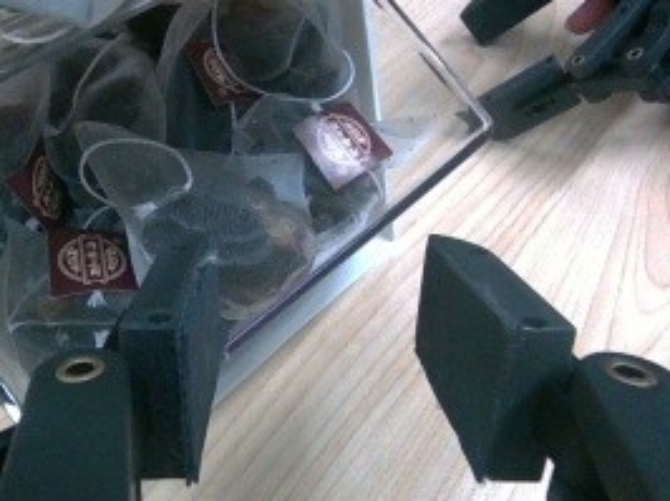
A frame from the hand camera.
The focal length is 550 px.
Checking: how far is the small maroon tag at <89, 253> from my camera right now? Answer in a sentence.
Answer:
The small maroon tag at <89, 253> sits 0.122 meters from the camera.
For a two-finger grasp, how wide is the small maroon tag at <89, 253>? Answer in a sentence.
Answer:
The small maroon tag at <89, 253> is approximately 0.017 meters in width.
